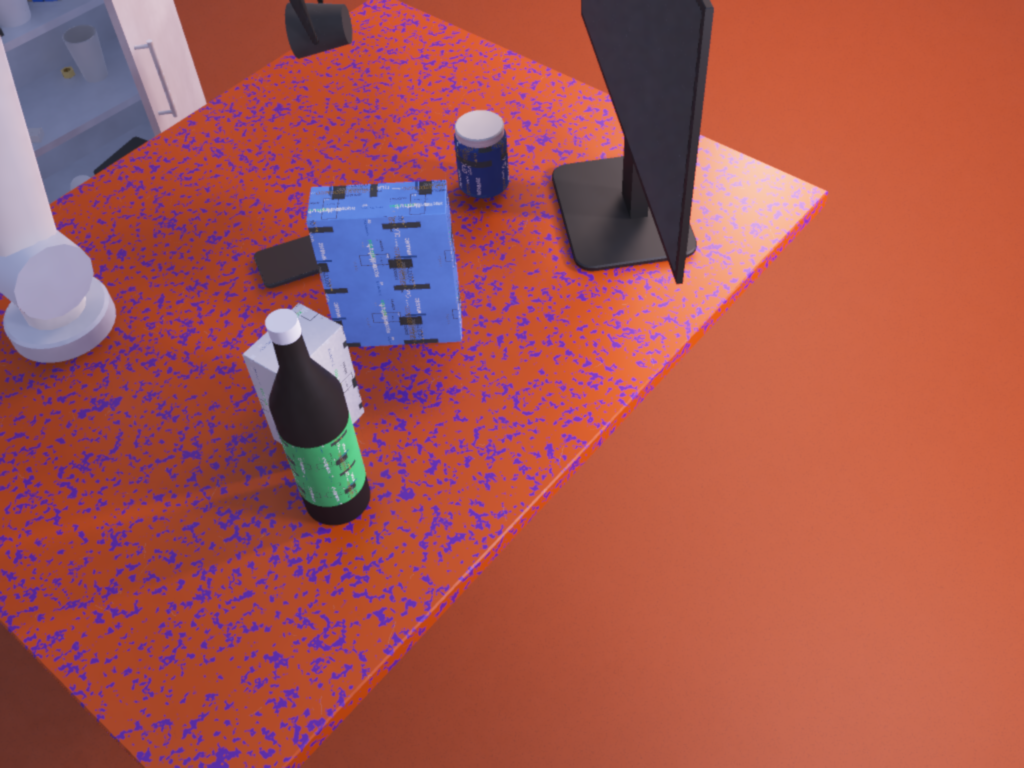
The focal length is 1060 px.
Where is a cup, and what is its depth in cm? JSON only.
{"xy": [324, 26], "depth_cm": 145.8}
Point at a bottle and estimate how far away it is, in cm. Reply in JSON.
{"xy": [315, 428], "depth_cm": 105.5}
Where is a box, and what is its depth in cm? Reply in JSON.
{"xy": [387, 261], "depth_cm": 124.4}
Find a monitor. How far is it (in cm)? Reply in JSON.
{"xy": [657, 132], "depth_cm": 119.1}
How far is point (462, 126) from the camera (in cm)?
146.5
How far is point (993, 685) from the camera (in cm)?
169.2
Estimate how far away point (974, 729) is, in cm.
164.9
